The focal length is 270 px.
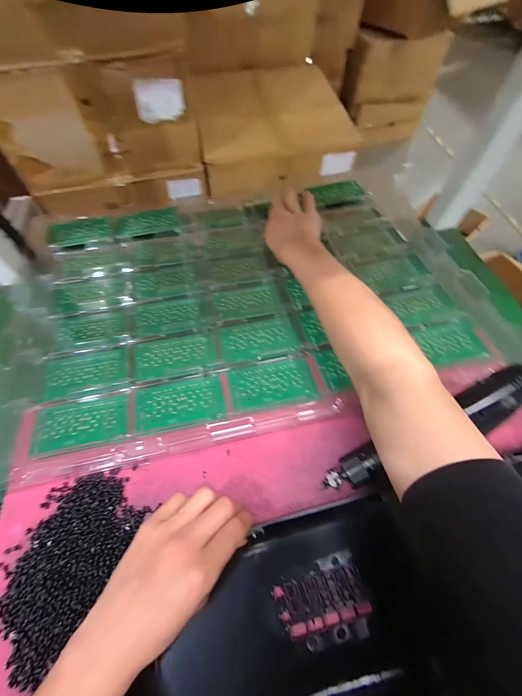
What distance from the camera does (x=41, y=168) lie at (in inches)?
28.81

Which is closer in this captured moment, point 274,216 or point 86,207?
point 274,216

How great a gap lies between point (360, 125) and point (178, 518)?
2.55 m

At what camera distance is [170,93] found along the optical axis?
0.69 m

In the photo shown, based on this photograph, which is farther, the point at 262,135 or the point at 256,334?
the point at 262,135

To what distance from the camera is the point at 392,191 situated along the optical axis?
1987mm

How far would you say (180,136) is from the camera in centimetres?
78.3

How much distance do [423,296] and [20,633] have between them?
0.59 metres

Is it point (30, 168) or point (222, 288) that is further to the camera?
point (30, 168)

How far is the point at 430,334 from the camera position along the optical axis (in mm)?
382

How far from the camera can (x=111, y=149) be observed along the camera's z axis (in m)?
0.74

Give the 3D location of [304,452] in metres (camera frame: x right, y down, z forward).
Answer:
(0.047, 0.120, 0.307)

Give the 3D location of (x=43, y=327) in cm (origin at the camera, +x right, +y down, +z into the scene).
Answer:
(-32.4, -2.8, 38.7)

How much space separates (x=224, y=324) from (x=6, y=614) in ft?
1.20

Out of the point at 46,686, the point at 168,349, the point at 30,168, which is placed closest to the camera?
the point at 46,686

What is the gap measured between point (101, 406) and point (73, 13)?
2.818 feet

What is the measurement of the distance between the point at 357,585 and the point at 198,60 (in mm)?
1529

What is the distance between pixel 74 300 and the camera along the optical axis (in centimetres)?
40.3

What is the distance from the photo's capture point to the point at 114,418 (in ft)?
1.03

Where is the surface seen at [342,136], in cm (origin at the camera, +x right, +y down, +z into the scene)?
(26.0, -69.0, 94.2)

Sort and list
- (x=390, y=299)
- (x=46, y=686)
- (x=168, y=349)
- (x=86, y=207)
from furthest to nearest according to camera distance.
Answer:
1. (x=86, y=207)
2. (x=390, y=299)
3. (x=168, y=349)
4. (x=46, y=686)

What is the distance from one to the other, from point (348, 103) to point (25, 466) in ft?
8.10

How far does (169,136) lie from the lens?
77.1 centimetres
